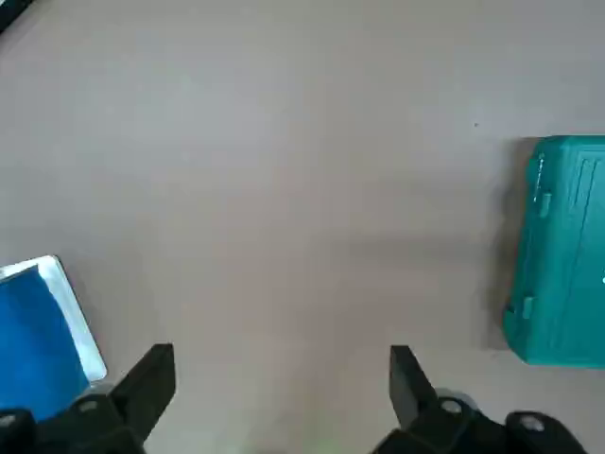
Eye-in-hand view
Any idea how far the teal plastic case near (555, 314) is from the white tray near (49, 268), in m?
Approx. 0.801 m.

